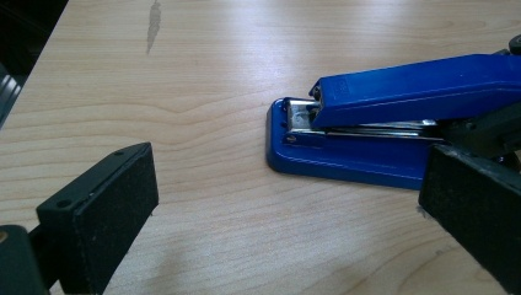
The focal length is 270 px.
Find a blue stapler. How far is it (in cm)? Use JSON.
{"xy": [356, 134], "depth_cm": 13.7}
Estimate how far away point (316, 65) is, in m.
0.21
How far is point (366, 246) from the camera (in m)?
0.12
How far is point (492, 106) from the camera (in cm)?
11.4
